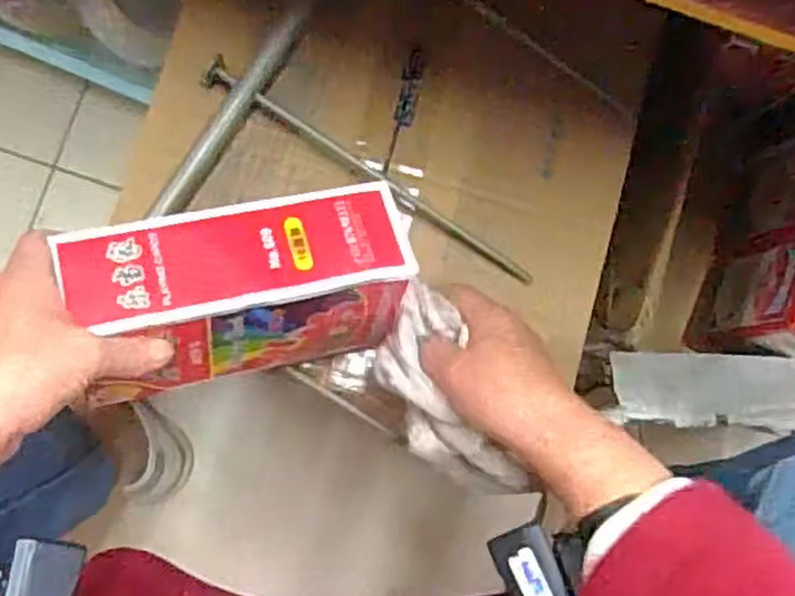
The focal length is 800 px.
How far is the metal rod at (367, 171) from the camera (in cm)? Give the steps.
Endpoints: (210, 64), (526, 283)
Real size ≈ 25.5 cm
Size in pixels = sqrt((526 - 210)^2 + (283 - 64)^2) = 384 px
Depth = focal length * real size / size in pixels = 800 * 25.5 / 384 = 53.1 cm
